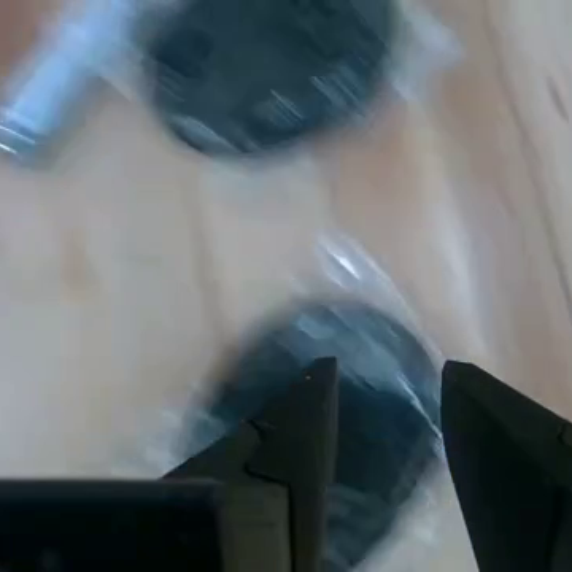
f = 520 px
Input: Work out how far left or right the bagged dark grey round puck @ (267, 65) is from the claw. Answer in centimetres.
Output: Close to 3.7 centimetres to the left.
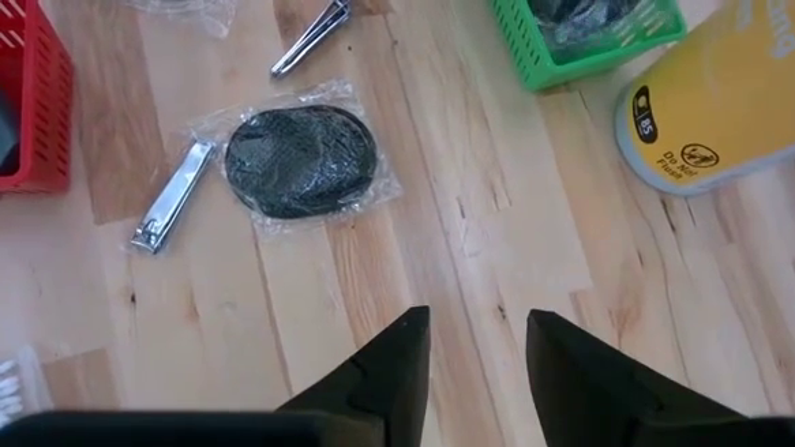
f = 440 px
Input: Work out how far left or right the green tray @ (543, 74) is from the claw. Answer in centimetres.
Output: Close to 6.0 centimetres to the right.
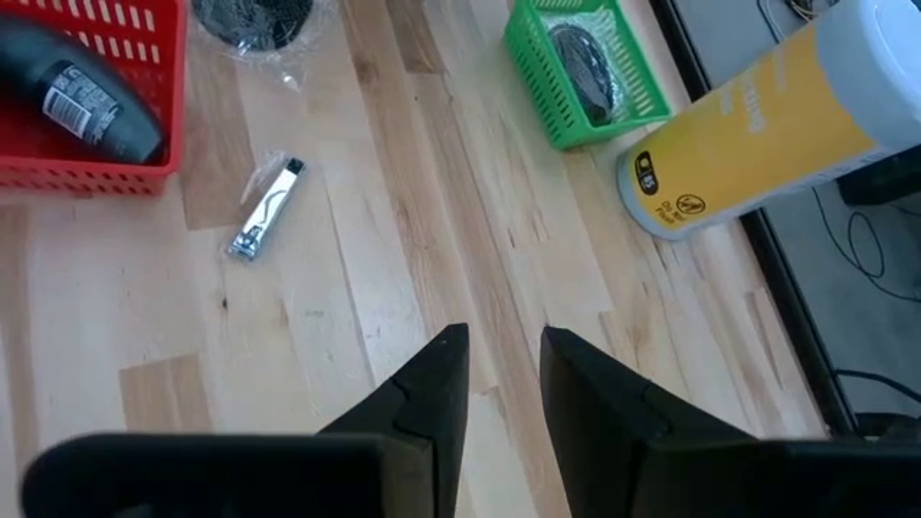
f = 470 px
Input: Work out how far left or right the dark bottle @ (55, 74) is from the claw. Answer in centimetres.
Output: Close to 21.4 centimetres to the left.
